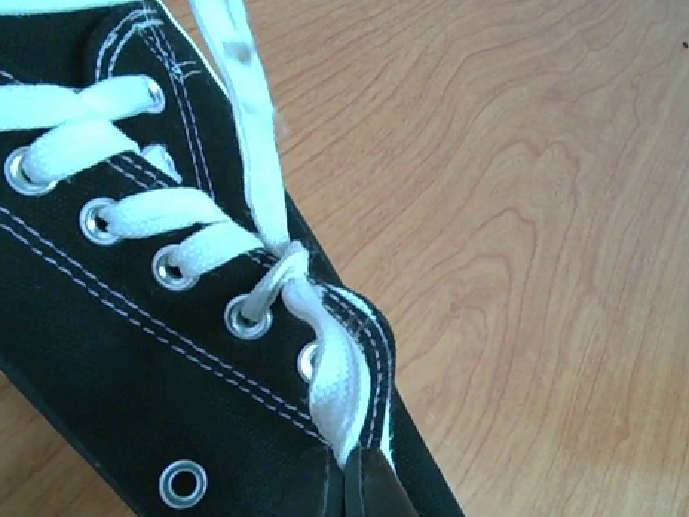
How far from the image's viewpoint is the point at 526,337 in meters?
0.23

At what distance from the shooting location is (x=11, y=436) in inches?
4.95

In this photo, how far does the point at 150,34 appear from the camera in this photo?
0.466ft

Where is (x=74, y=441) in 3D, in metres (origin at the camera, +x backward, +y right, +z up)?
(-0.109, -0.052, -0.035)

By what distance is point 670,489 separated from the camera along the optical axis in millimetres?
240

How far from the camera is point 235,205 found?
145 mm

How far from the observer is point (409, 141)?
0.751 feet

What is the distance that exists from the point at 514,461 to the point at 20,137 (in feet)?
0.58

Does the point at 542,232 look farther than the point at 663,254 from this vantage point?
No

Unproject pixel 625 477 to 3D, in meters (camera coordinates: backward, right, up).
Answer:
(-0.227, 0.112, -0.087)

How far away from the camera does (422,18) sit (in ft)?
0.86

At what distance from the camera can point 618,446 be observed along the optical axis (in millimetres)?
232

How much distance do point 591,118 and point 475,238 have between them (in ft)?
0.44

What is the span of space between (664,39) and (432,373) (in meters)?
0.34

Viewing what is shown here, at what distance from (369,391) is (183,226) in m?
0.05

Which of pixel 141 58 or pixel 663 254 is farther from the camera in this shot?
pixel 663 254

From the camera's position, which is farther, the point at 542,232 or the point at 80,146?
the point at 542,232

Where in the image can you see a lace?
(324, 349)
